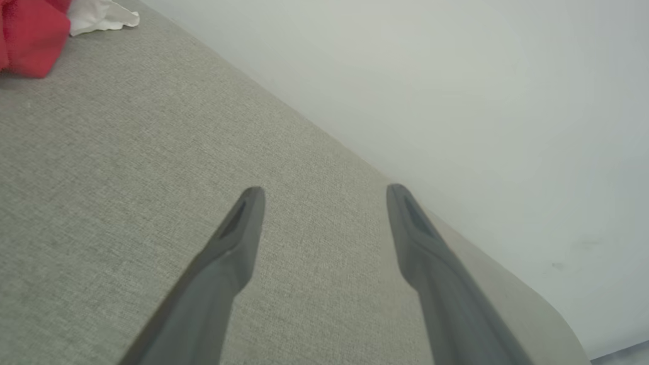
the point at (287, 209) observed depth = 29.6 centimetres
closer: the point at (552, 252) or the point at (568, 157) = the point at (568, 157)
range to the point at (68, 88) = 23.9 centimetres
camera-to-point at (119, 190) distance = 21.3 centimetres
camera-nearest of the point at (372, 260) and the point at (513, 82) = the point at (372, 260)
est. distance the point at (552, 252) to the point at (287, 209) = 78.7 centimetres
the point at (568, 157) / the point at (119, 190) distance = 76.3 centimetres
